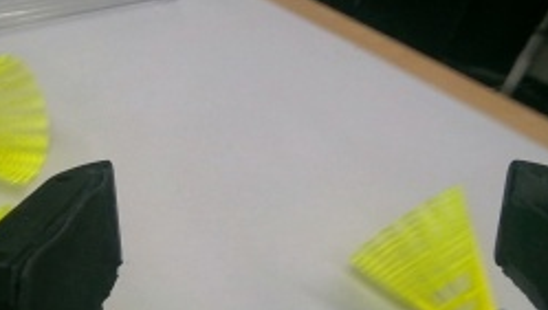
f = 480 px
Input: Is the point at (487, 56) less than 70cm from the camera? Format: JSON
Output: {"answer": false}
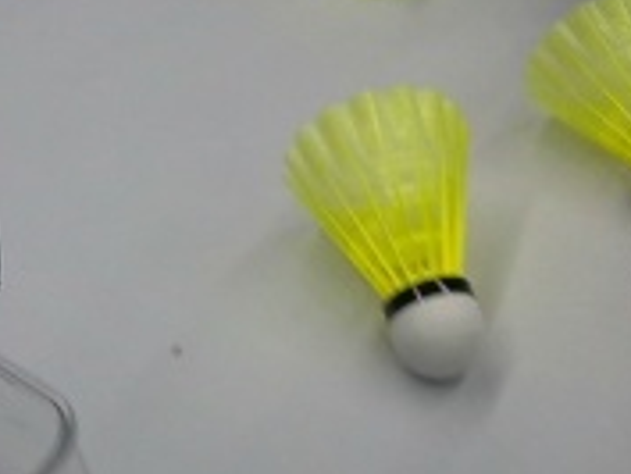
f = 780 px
Input: Is the point at (443, 122) less than 50cm from the camera? Format: JSON
Output: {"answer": true}
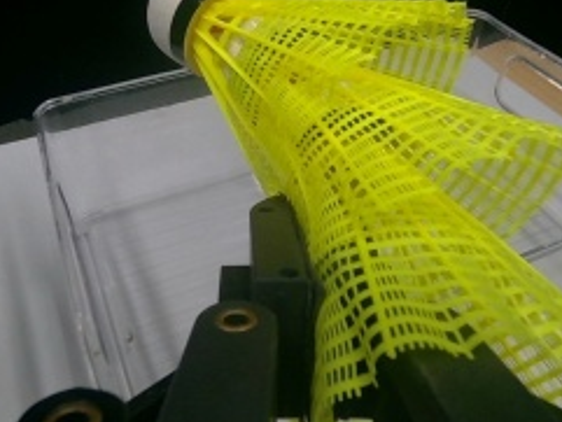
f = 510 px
Input: Is the point at (465, 278) less than 15cm from the camera? Format: JSON
Output: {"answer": true}
